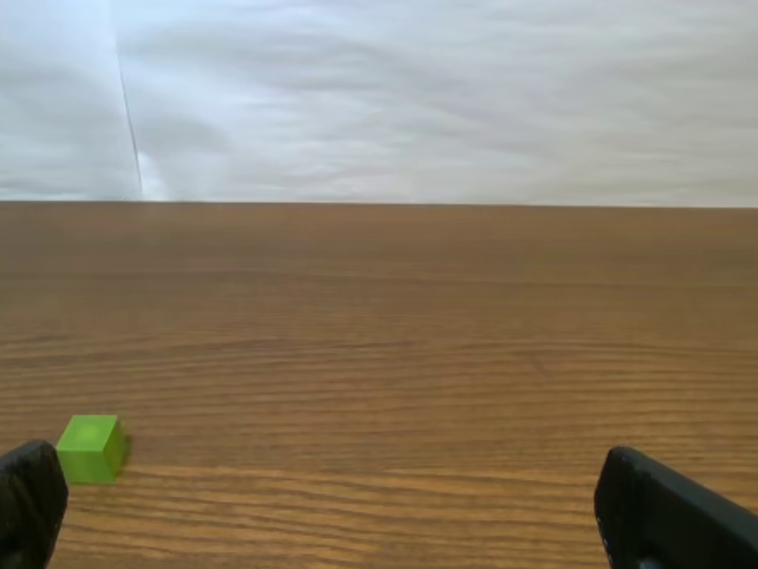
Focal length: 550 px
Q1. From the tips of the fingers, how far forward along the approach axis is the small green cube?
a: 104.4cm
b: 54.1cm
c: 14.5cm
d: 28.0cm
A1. c

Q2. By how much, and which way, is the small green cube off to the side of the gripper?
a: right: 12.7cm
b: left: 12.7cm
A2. b

